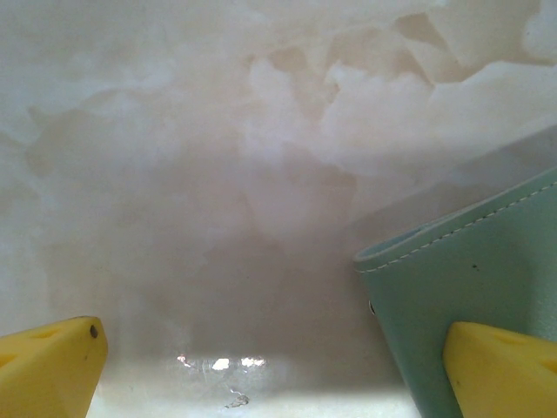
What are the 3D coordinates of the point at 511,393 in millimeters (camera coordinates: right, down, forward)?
(49, 37, 69)

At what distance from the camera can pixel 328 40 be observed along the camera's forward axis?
95mm

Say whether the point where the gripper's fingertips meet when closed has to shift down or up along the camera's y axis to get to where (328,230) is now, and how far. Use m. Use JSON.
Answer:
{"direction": "up", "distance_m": 0.029}

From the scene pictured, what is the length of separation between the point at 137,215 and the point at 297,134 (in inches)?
2.04

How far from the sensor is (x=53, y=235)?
10.0 centimetres

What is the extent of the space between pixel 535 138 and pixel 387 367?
0.263 ft

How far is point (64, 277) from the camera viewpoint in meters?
0.101

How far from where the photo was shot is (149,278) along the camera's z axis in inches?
3.99

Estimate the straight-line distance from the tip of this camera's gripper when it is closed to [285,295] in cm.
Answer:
1.3

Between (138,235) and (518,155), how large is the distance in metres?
0.113

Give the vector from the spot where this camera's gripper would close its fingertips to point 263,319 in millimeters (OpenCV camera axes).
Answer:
(-4, -2, 9)

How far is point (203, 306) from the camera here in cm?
10.2

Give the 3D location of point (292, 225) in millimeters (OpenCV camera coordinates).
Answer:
(6, 4, 100)

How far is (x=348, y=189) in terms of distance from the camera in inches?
3.90

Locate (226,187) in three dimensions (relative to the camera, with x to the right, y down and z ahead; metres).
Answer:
(-0.013, -0.007, 0.099)

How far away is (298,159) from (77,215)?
6.7cm

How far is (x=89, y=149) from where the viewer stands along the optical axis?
9.8 centimetres

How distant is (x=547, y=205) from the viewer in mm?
87

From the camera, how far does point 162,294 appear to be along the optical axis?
0.102m

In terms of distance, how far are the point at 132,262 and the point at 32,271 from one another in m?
0.030

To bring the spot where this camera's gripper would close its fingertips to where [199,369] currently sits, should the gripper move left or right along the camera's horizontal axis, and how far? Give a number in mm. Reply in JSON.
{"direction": "left", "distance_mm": 23}

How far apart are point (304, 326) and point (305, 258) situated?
0.021m
